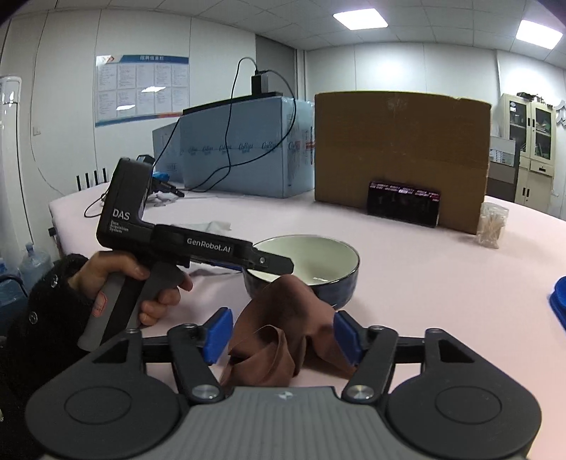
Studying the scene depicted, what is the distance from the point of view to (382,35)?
2.810 metres

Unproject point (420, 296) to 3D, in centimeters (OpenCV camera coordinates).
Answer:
(16.5, 5.4, 28.6)

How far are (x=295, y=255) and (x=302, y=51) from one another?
5.035 meters

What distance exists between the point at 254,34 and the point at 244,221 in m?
4.078

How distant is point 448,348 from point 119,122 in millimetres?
3040

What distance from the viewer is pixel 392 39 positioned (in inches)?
113.78

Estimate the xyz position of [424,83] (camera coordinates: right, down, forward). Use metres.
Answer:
(2.136, -2.553, 2.979)

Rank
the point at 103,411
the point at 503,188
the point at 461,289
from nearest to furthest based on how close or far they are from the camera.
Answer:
the point at 103,411 → the point at 461,289 → the point at 503,188

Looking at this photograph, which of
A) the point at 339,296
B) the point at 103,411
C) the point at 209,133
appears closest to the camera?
the point at 103,411

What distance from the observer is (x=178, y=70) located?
2.404m

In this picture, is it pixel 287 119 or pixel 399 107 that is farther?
pixel 287 119

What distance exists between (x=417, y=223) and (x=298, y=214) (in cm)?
27.0

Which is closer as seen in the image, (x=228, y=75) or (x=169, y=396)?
(x=169, y=396)

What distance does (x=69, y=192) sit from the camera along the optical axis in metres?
1.909

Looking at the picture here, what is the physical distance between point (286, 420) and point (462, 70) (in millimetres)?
4537

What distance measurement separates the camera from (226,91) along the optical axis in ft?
9.942

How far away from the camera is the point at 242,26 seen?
2.713m

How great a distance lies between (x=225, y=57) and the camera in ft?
9.201

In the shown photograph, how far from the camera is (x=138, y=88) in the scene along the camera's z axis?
214.0 cm

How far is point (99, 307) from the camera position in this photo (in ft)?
0.662

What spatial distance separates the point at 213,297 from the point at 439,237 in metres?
0.429

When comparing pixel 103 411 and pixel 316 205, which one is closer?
pixel 103 411

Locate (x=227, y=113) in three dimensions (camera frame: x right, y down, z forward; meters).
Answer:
(-0.173, -0.426, 0.724)
